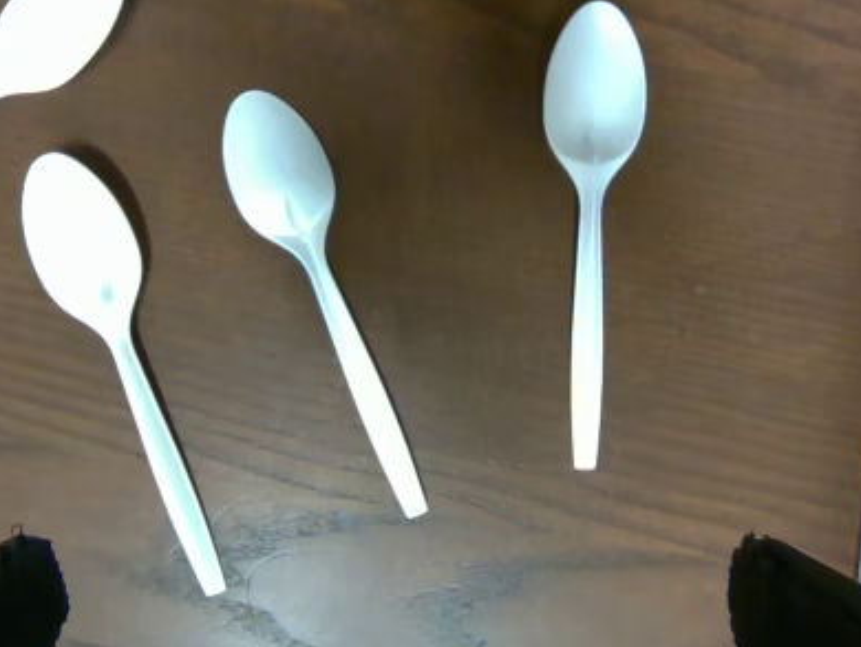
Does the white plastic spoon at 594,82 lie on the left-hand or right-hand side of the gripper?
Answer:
right
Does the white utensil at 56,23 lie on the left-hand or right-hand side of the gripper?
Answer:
left
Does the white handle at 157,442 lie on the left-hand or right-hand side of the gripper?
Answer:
left
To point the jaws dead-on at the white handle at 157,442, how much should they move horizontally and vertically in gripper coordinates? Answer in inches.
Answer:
left 3.3 inches; down 3.3 inches
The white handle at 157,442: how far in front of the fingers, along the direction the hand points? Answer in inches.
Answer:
approximately 5.8 inches
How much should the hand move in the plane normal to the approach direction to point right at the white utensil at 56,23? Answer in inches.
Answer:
left 4.7 inches; up 2.2 inches
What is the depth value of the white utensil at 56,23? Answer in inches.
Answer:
approximately 10.2 inches
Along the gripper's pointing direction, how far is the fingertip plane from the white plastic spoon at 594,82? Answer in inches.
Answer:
approximately 7.9 inches
